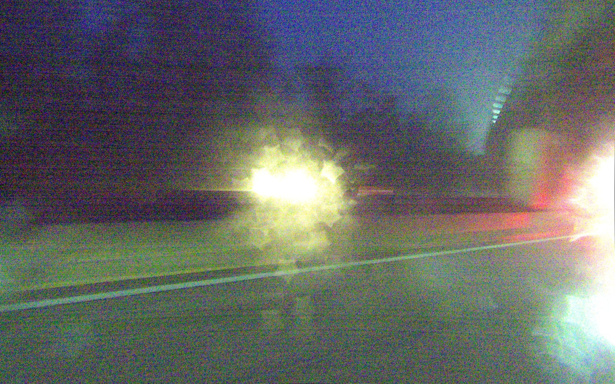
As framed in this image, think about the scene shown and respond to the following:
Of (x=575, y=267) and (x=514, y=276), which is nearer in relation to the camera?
(x=514, y=276)

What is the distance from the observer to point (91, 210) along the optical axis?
6687 millimetres

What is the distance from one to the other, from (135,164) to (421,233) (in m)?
34.0

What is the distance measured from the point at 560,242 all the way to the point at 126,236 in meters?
12.2

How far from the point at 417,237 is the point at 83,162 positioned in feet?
116

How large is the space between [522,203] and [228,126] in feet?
111

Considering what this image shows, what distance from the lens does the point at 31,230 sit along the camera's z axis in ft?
15.8

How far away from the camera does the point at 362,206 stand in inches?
356

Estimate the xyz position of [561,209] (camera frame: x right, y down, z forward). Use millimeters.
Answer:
(12045, 677, 15058)

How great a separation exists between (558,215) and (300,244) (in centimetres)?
1406

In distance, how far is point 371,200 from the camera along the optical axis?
10.8 metres

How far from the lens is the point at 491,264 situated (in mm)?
6621

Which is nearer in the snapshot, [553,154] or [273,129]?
[553,154]

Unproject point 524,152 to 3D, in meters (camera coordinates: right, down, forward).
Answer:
(9.92, -1.88, 14.60)

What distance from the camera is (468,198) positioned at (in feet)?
45.4

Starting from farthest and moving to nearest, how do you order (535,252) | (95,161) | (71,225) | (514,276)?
(95,161)
(535,252)
(514,276)
(71,225)

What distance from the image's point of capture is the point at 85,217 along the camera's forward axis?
5.84 metres

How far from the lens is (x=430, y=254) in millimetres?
7586

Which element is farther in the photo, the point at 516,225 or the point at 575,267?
the point at 516,225

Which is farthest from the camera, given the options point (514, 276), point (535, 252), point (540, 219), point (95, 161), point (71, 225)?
point (95, 161)

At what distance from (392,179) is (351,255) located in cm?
1386

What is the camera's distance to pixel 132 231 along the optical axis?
5.54m

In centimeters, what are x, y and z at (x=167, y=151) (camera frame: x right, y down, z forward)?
(-1563, -451, 3465)
